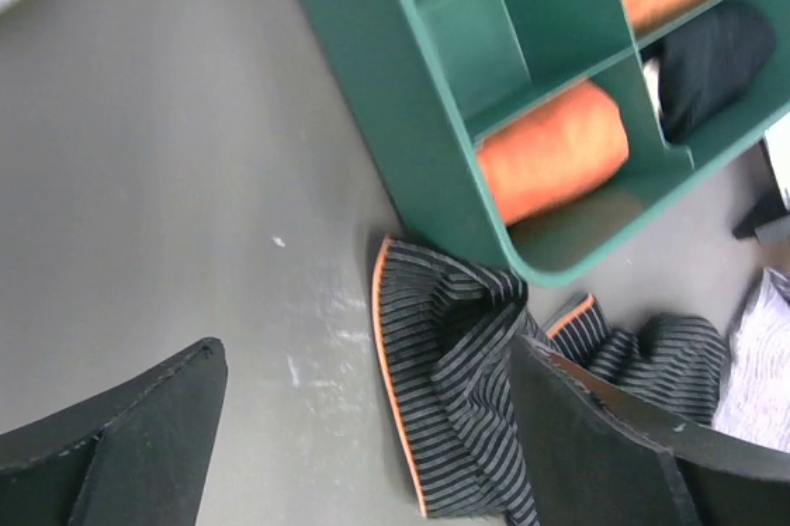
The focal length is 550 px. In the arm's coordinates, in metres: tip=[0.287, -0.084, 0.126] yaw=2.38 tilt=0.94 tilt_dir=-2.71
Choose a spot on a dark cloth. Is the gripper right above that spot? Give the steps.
Dark cloth: pixel (714, 54)
Going straight down, the gripper lands at: (260, 317)
Offset right in the image ≈ 0.206 m
Offset up in the image ≈ 0.125 m
Image right, in the arm's axes = (cos(yaw), sin(yaw)) = (cos(2.38), sin(2.38)) = (-0.724, 0.690)
Image up, in the arm's axes = (-sin(yaw), cos(yaw)) = (-0.690, -0.724)
Move = offset right × image right + offset up × image up = 0.206 × (-0.724, 0.690) + 0.125 × (-0.690, -0.724) = (-0.235, 0.052) m
New position = tip + move = (0.287, -0.084) + (-0.235, 0.052) = (0.052, -0.032) m
Distance to move = √((-0.235)² + 0.052²) = 0.241 m
Lined up (within 0.02 m)? 0.241 ≥ 0.02, so no
